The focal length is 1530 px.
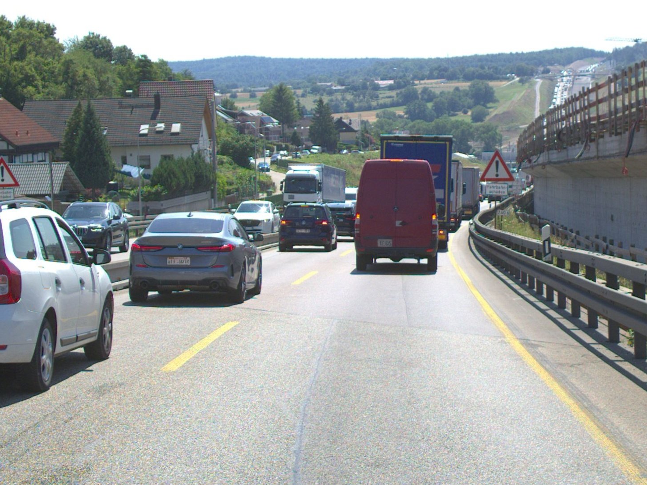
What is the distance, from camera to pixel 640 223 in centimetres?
4881

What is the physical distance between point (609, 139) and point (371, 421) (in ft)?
124

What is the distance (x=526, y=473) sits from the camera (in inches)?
345

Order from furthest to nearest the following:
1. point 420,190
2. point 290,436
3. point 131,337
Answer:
1. point 420,190
2. point 131,337
3. point 290,436

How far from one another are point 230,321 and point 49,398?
8064 mm

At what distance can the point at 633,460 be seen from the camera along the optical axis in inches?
364

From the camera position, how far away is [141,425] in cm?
1062

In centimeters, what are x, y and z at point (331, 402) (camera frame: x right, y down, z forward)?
(6, 124, 1198)

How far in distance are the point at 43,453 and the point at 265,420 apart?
1.98 m

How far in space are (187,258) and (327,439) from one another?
12929 mm

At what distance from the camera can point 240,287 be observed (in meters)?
23.0

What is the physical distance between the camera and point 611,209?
56.9 m

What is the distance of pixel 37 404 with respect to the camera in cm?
1170

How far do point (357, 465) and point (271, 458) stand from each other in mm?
544

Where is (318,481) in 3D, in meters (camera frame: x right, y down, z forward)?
(-0.03, 1.33, 8.57)

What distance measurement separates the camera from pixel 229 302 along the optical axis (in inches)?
934

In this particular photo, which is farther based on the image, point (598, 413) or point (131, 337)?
point (131, 337)

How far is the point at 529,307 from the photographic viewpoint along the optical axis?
23.7 meters

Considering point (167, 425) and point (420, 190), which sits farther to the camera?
point (420, 190)

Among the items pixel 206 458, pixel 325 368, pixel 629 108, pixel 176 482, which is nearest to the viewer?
pixel 176 482

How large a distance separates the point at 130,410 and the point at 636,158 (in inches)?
1307

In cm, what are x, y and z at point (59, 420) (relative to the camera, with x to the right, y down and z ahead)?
(-184, 124, 1076)

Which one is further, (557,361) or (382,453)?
(557,361)
